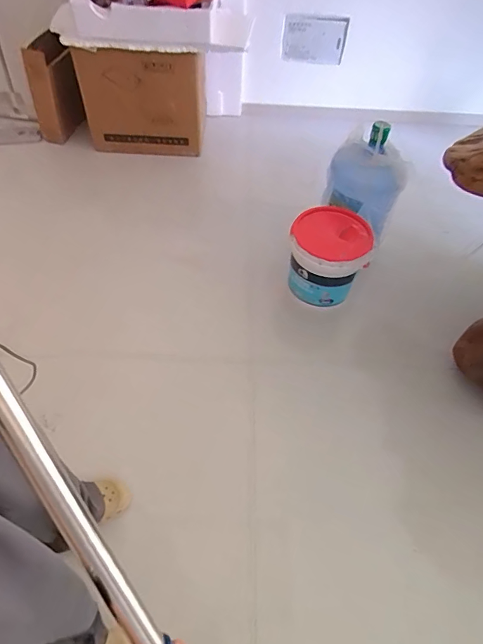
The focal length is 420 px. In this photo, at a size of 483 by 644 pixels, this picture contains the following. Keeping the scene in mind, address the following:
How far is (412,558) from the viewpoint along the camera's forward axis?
109.1 centimetres

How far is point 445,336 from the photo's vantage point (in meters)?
1.378

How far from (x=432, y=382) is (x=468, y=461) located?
25.7 cm

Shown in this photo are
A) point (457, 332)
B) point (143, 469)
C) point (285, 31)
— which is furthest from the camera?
point (285, 31)

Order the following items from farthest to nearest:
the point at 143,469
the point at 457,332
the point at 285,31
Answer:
the point at 285,31 > the point at 457,332 > the point at 143,469

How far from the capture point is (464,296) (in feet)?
4.390

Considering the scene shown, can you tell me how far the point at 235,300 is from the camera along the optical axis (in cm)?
221.9

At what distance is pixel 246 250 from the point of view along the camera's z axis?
7.149 feet

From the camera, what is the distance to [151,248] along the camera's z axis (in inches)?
90.12

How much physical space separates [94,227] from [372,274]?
150.6 cm

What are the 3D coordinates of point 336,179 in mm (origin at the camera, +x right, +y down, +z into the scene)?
(326, -486, 1418)

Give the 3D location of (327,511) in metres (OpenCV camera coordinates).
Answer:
(0.245, 0.542, 1.184)

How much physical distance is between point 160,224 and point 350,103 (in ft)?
4.522

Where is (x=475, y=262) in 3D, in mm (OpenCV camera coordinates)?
(717, -184, 1274)

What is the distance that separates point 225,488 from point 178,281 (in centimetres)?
131.4

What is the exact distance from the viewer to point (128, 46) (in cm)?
157.6

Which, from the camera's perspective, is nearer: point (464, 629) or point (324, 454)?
point (464, 629)

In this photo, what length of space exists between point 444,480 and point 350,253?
728 millimetres

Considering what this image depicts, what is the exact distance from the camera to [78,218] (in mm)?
2241

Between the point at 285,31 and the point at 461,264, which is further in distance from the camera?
the point at 285,31

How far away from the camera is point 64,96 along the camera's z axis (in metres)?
1.841

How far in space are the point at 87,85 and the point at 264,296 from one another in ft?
4.049

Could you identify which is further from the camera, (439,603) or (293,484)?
(293,484)
